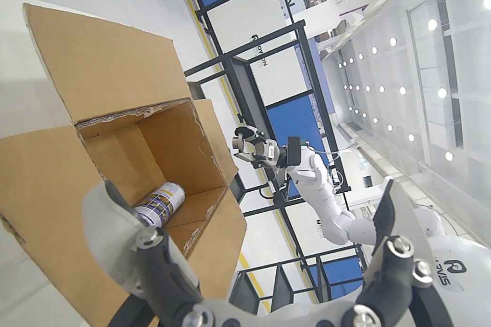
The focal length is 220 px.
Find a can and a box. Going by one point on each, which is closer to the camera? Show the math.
Can: pixel (161, 202), depth ≈ 45.8 cm
Box: pixel (97, 57), depth ≈ 26.6 cm
Compare the depths: 26.6 < 45.8
Closer to the camera: box
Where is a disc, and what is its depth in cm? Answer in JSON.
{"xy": [237, 141], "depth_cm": 53.8}
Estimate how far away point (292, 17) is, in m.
2.657
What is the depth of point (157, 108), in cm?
38.5
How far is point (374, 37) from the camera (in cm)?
543.6
